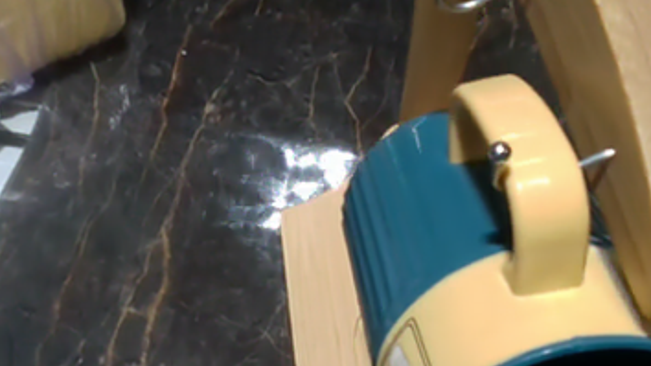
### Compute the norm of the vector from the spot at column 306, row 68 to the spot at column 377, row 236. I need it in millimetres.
approx 244 mm

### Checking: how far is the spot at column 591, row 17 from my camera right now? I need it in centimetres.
18.8 cm.

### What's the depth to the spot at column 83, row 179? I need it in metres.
About 0.426 m from the camera.

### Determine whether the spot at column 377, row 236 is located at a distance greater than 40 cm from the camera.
No

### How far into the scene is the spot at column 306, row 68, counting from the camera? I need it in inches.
18.5 in.

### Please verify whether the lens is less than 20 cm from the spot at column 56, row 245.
No

